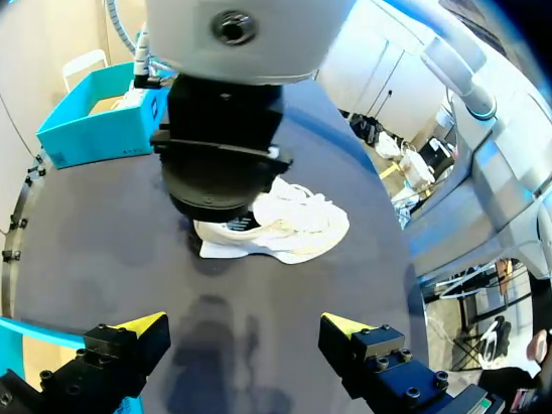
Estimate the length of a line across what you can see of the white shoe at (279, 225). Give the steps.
Actual size ≈ 20.5 cm
Endpoints: (220, 257), (327, 201)
Apparent size = √((327 − 220)² + (257 − 201)²) = 121 px
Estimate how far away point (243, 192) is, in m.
0.125
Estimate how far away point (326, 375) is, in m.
0.298
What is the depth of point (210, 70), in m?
0.066
